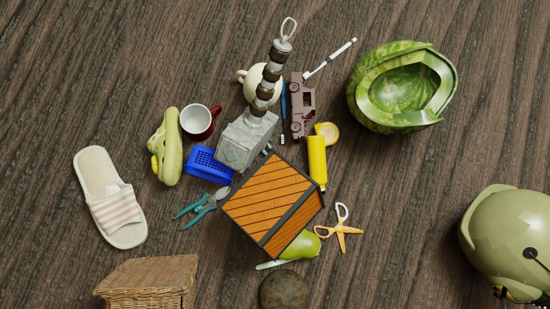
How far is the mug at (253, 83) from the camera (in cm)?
96.6
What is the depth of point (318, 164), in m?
0.94
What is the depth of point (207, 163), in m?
0.89
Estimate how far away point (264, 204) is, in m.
0.80
